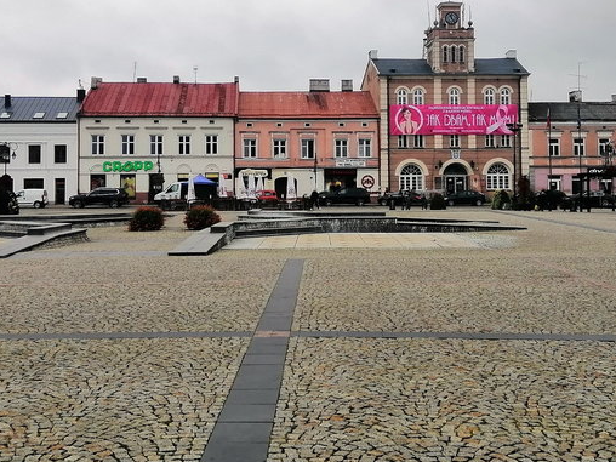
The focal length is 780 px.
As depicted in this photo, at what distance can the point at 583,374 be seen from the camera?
5.46m

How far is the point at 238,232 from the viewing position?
2292 cm

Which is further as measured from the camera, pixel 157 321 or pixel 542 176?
pixel 542 176

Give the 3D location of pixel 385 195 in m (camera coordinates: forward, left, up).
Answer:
(57.15, -5.67, 2.58)

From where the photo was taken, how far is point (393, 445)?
3986mm

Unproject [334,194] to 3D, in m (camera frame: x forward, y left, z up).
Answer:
(57.24, -1.93, 2.67)

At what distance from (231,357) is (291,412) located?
1626 millimetres

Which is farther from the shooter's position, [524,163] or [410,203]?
[524,163]

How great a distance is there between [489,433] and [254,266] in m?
9.63

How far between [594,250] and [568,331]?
9.86 meters

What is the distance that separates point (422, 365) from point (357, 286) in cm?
472

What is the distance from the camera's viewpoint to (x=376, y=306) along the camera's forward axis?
878cm

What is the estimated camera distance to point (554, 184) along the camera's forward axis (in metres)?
65.5

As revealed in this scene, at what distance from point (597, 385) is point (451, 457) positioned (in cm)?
185

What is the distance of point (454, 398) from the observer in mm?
4868

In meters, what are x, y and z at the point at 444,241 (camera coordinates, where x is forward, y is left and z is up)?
(19.37, -3.41, -0.27)

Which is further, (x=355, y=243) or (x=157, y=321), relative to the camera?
(x=355, y=243)

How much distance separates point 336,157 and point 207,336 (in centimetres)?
5833

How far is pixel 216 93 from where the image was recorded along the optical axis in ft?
217

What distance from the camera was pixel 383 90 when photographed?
211ft

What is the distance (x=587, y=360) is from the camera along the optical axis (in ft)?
19.3

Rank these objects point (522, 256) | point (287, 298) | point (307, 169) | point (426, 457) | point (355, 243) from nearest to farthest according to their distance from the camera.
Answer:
point (426, 457) < point (287, 298) < point (522, 256) < point (355, 243) < point (307, 169)

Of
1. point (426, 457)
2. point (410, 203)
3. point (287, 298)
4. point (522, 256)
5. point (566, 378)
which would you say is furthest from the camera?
point (410, 203)
